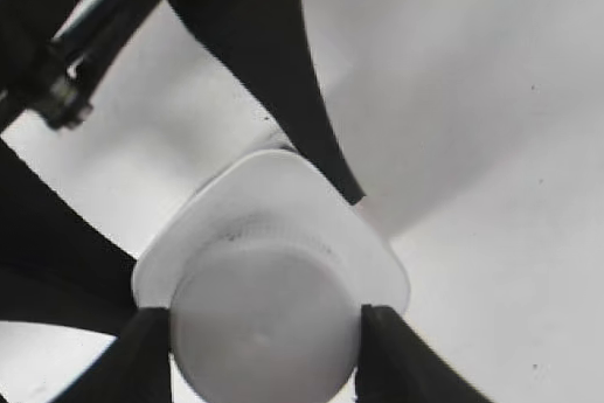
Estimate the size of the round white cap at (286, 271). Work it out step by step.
Physical size: about 5.7 cm
Endpoints: (185, 380), (349, 204)
Apparent size = sqrt((349 - 185)^2 + (380 - 204)^2) = 241 px
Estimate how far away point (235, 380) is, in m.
0.12
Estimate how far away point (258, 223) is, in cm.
13.5
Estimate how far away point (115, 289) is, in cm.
15.1
